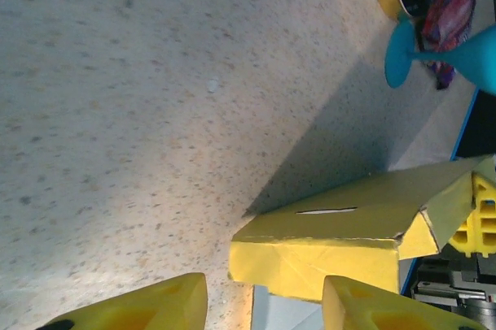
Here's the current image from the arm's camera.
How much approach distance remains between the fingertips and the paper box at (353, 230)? Around 7.7cm.
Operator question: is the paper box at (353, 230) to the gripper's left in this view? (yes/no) No.
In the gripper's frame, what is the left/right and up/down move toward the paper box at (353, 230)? Right by 4.9cm, down by 3.5cm.
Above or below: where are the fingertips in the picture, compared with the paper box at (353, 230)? Below.
